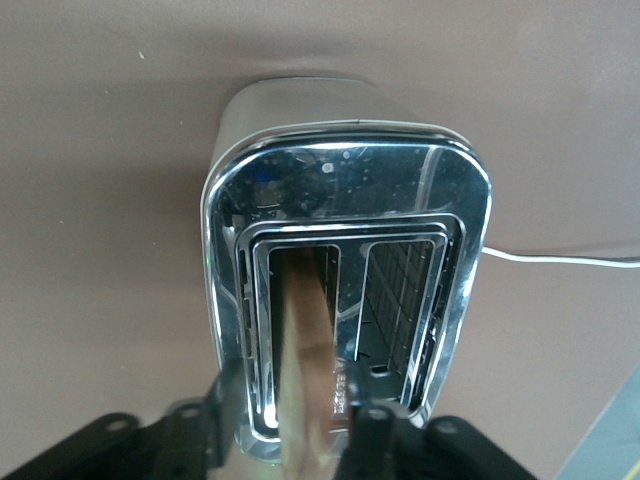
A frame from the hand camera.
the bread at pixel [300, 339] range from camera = 5.9 inches.
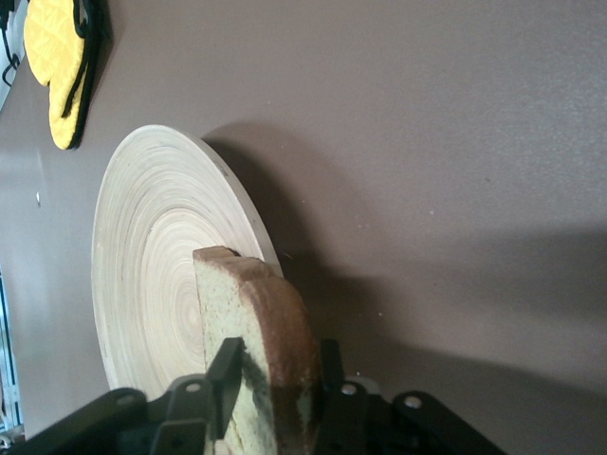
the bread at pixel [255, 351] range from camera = 5.8 inches.
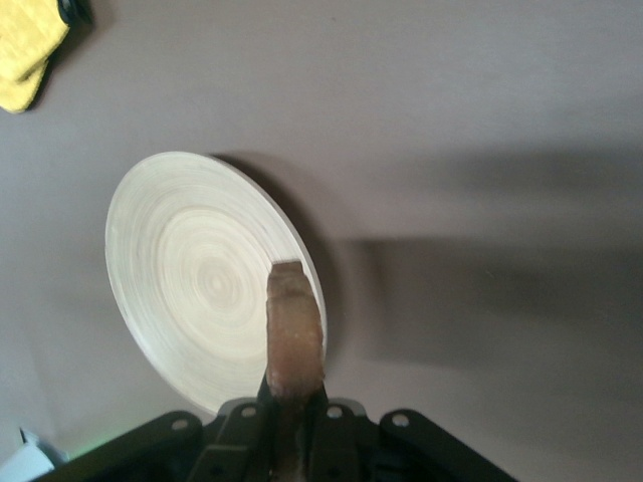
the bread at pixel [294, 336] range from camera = 5.7 inches.
